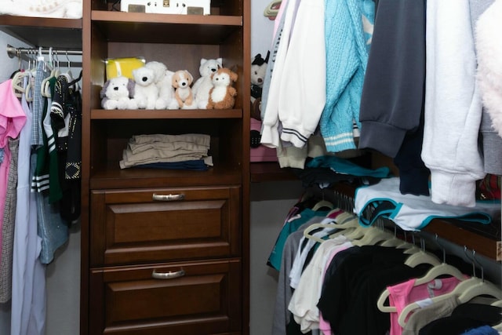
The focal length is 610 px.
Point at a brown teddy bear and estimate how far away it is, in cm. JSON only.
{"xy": [222, 89], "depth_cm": 248.5}
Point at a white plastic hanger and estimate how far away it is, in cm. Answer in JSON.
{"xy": [460, 293], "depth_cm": 178.7}
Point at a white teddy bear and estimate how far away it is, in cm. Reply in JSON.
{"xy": [205, 81], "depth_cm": 262.7}
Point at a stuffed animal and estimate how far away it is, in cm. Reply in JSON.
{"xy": [258, 75], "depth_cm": 267.7}
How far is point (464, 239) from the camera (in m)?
1.671
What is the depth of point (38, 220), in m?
2.507
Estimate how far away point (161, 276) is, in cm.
237.8
